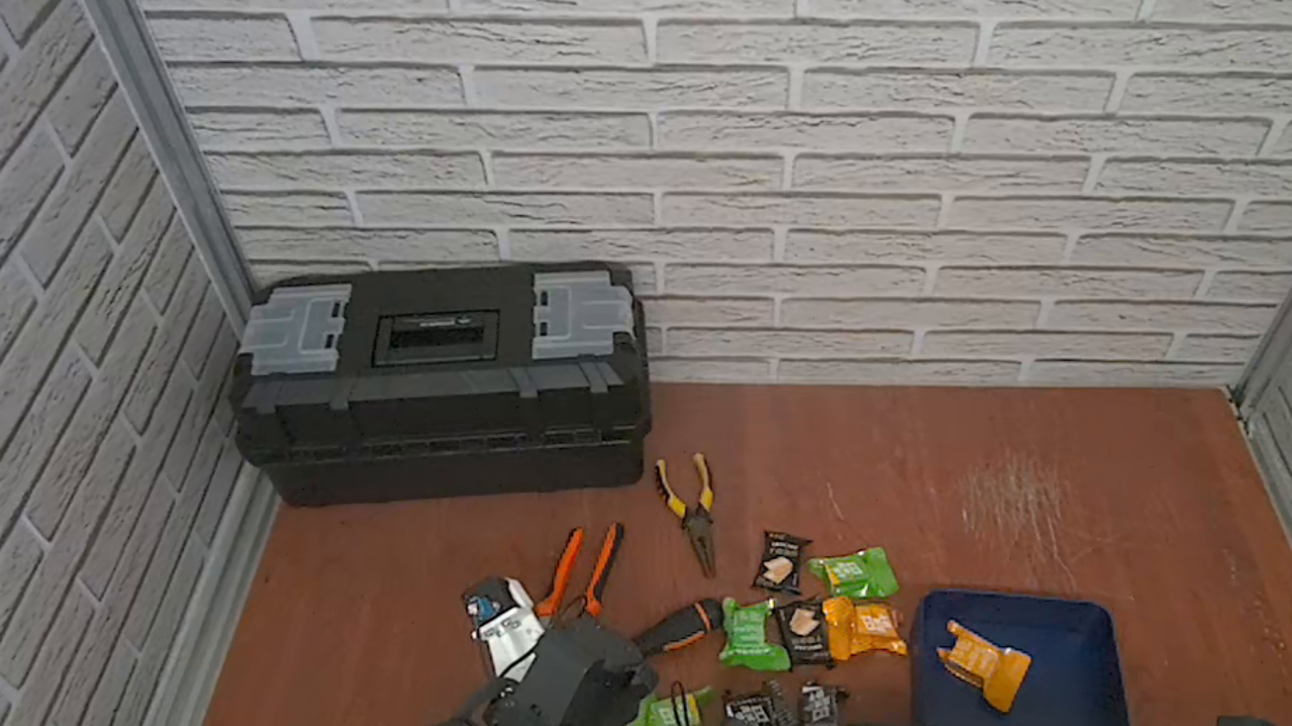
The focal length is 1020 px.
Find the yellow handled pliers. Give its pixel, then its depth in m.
(708, 492), 1.115 m
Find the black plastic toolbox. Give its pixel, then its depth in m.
(413, 382), 0.989 m
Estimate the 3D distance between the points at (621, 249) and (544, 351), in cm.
17.9
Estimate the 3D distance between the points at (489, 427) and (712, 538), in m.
0.26
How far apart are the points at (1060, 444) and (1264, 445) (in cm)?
27.4
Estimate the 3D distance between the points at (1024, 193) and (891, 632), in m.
0.48
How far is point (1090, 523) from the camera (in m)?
1.11
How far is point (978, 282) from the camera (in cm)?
115.6
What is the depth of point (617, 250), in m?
1.13
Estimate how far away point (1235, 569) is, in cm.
107.4
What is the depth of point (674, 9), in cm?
91.7
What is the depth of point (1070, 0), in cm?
91.1
